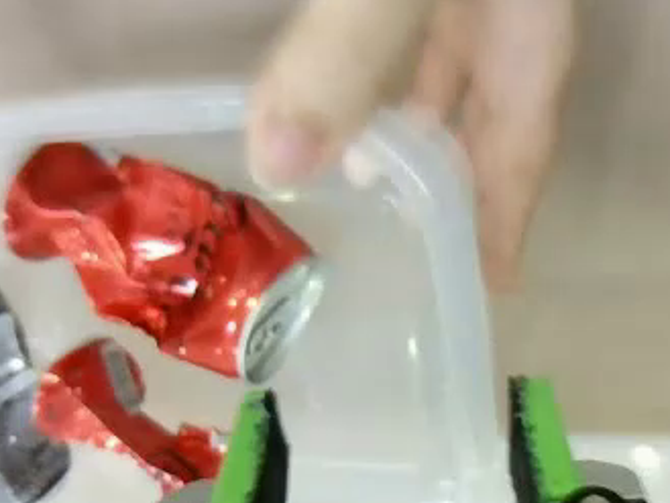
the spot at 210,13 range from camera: 0.402 m
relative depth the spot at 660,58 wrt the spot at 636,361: -0.053 m
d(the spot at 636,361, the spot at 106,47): 0.364 m
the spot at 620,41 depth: 0.333 m
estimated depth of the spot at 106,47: 0.434 m
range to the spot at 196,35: 0.409 m
